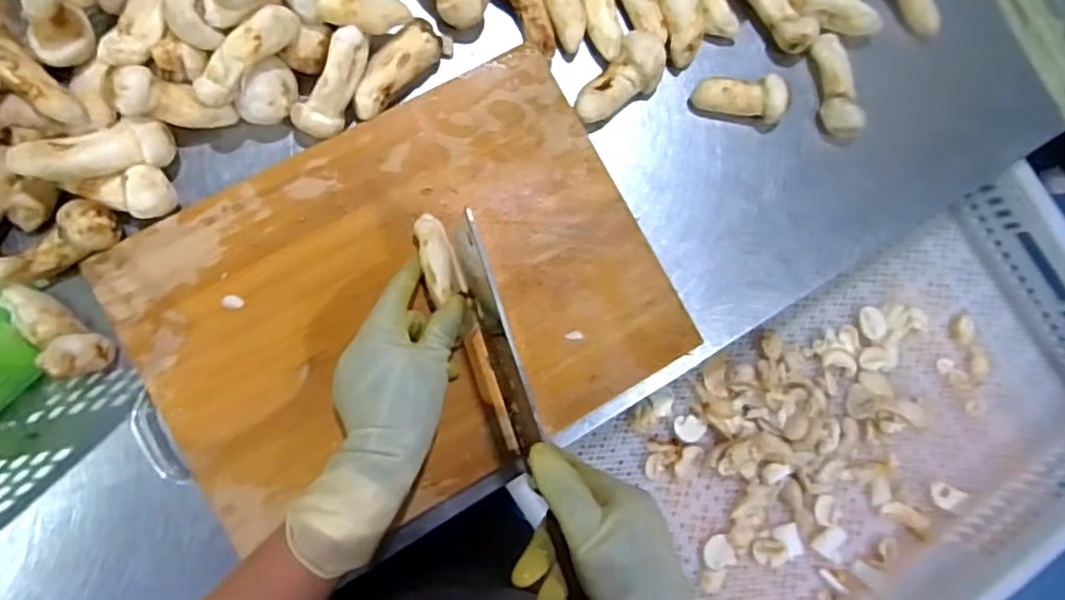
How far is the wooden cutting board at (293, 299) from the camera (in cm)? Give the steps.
Edge pixels: (171, 432), (616, 189)
True size: about 38.1 cm
Apparent size = sqrt((616 - 171)^2 + (432 - 189)^2) = 507 px
Focal length: about 670 px
Depth = focal length * true size / apparent size = 670 * 38.1 / 507 = 50.3 cm
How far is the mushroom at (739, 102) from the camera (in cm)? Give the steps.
Edge pixels: (697, 85), (789, 104)
True size: about 7.8 cm
Apparent size = sqrt((789 - 697)^2 + (104 - 85)^2) = 94 px
Depth = focal length * true size / apparent size = 670 * 7.8 / 94 = 55.6 cm
